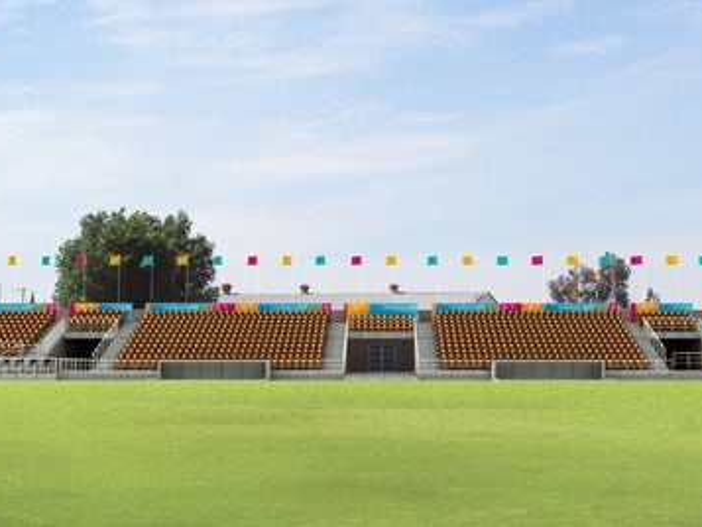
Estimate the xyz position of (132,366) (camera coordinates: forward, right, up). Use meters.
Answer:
(62.19, -11.02, -5.22)

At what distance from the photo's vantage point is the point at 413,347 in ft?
230

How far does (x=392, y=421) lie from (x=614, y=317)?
52537 mm

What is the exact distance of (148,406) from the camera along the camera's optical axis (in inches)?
1066

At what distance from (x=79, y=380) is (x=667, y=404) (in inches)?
1286

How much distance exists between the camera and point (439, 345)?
66902 millimetres

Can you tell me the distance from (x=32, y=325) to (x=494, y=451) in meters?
61.3

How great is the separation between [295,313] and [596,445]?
58.4m

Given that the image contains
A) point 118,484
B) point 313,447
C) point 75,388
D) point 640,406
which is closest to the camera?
point 118,484

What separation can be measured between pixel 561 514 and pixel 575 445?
20.8ft

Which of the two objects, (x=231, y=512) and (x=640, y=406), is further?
(x=640, y=406)

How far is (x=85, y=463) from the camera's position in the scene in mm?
13567

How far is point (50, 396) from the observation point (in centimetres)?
3289

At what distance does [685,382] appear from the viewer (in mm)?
47201

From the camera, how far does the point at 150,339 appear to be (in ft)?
225

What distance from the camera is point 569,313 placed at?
238 feet

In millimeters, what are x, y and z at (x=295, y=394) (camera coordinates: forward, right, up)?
(34516, -1545, -3679)

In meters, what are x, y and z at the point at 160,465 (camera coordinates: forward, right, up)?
(13.33, -2.06, -2.18)

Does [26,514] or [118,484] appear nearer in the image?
[26,514]

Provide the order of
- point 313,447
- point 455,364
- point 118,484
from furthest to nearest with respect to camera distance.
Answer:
point 455,364 > point 313,447 > point 118,484

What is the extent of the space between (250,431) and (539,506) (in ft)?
30.0

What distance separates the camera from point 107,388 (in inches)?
1604

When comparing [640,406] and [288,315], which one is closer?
[640,406]
